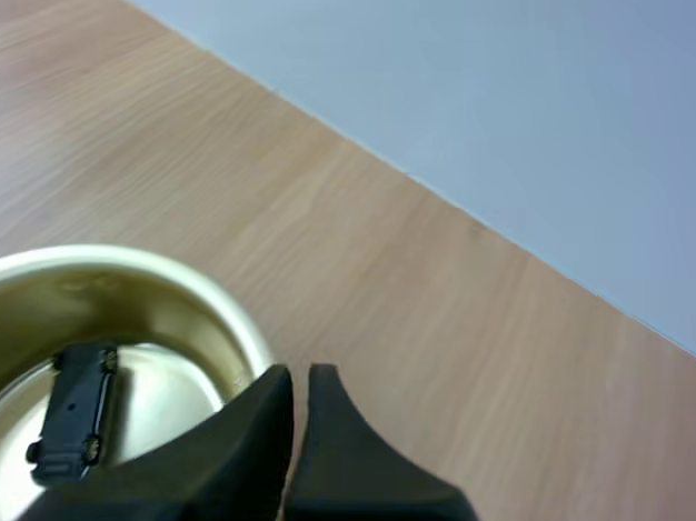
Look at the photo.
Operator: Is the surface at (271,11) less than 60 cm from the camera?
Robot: Yes
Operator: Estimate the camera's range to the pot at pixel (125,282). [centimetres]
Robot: 19.8 cm
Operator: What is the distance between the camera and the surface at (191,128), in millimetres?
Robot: 346 mm
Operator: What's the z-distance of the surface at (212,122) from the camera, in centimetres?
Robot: 35.5 cm
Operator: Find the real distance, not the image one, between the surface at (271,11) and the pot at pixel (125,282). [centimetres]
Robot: 24.5 cm
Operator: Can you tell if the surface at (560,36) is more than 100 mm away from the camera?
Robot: Yes
